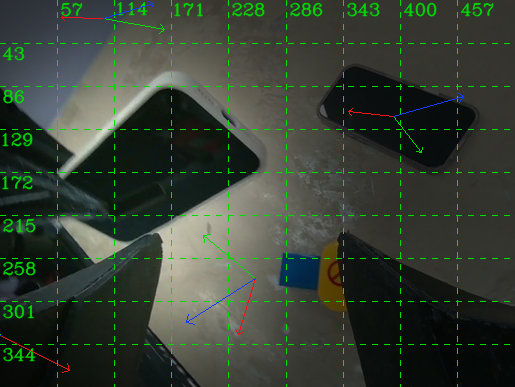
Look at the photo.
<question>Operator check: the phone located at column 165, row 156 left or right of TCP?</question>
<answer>Left.</answer>
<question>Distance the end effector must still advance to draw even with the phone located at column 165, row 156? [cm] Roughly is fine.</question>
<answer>7 cm.</answer>
